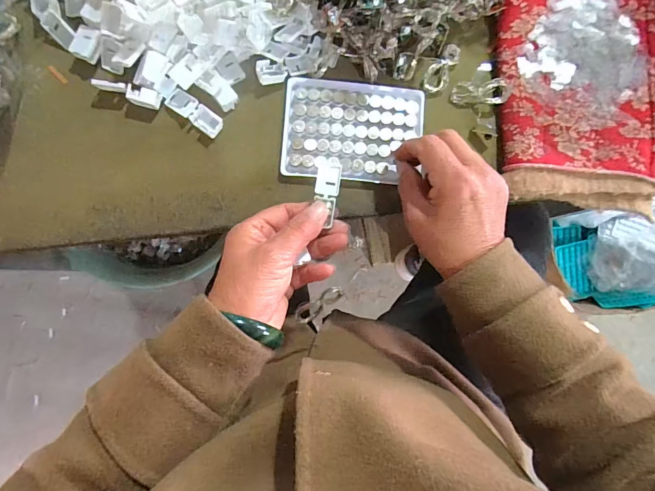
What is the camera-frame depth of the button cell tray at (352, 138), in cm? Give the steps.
Edge pixels: (282, 130), (423, 130)
Actual span across the view: about 13.0 cm
Apparent span = 423 - 282 = 141 px
Focal length: about 380 px
Distance = focal length * actual span / apparent span = 380 * 13.0 / 141 = 35.0 cm
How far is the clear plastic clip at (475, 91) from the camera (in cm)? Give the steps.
Edge pixels: (449, 98), (509, 90)
Actual span across the view: about 5.7 cm
Apparent span = sqrt((509 - 449)^2 + (98 - 90)^2) = 61 px
Distance = focal length * actual span / apparent span = 380 * 5.7 / 61 = 35.5 cm
